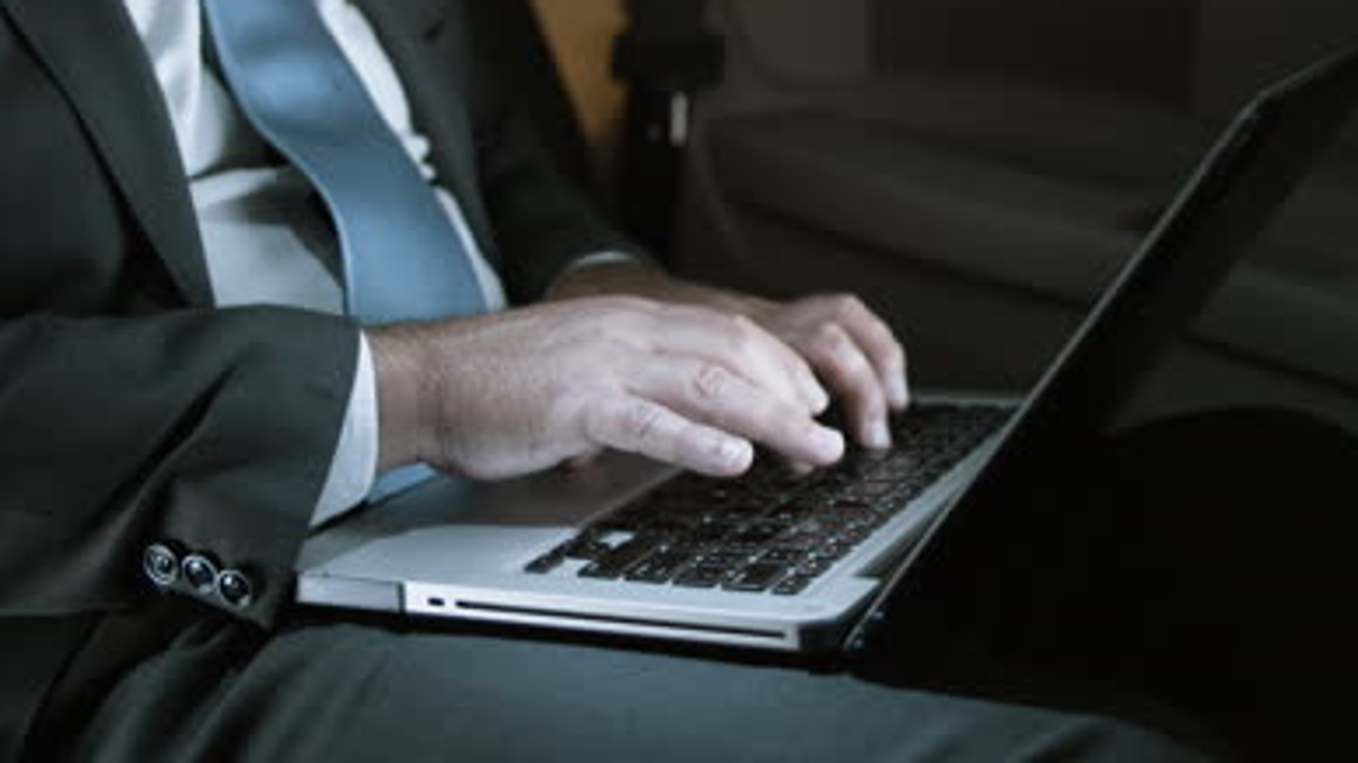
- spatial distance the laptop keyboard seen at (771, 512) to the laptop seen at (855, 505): 3.1 centimeters
